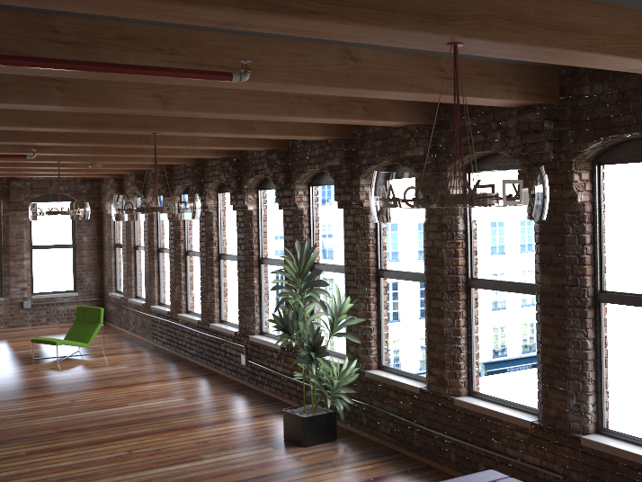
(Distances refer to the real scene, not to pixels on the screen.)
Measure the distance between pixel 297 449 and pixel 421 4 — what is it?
5634 mm

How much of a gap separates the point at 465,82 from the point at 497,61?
0.34 metres

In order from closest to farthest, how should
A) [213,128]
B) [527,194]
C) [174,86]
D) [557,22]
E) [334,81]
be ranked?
[527,194]
[557,22]
[334,81]
[174,86]
[213,128]

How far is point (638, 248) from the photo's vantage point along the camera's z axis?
5516 millimetres

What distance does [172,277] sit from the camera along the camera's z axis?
13.7 meters

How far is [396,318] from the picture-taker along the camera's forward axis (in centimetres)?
814

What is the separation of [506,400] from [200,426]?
3.73 m

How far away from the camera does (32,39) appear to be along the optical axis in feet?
13.1

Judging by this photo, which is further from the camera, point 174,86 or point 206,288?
point 206,288

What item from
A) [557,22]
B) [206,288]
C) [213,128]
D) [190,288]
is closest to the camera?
[557,22]

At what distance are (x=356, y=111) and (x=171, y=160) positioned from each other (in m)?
5.88

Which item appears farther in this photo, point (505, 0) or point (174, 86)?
point (174, 86)

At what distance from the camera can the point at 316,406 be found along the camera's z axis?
820 cm

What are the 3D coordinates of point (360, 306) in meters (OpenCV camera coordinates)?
(0.42, 0.69, 8.44)

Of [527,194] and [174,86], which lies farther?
[174,86]

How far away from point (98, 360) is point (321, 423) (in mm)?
6238

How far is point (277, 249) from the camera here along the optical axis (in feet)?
34.6

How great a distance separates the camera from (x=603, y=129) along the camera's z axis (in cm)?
544

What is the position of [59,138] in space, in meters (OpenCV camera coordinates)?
(-2.71, -1.06, 8.33)

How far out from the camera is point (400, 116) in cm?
686

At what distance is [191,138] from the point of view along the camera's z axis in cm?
902

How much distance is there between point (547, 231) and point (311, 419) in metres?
3.33

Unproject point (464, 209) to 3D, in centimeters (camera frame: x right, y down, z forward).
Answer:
(59, -13, 323)
